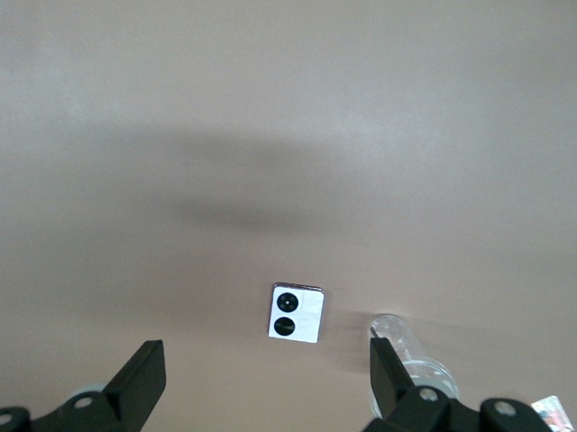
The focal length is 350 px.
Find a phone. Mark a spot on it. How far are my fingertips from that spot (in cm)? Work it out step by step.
Where the fingertips would meet: pixel (267, 344), depth ≈ 16.4 cm
Phone: pixel (297, 313), depth ≈ 51.8 cm
Forward = object depth − fingertip depth = 51.8 − 16.4 = 35.4 cm
Right of the fingertips ≈ 2.2 cm
Down from the fingertips ≈ 8.3 cm
Total distance = √(forward² + right² + down²) = √(35.4² + 2.2² + 8.3²) = 36.4 cm
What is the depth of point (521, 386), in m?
0.54
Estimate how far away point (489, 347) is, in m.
0.53
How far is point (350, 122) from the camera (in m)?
0.47
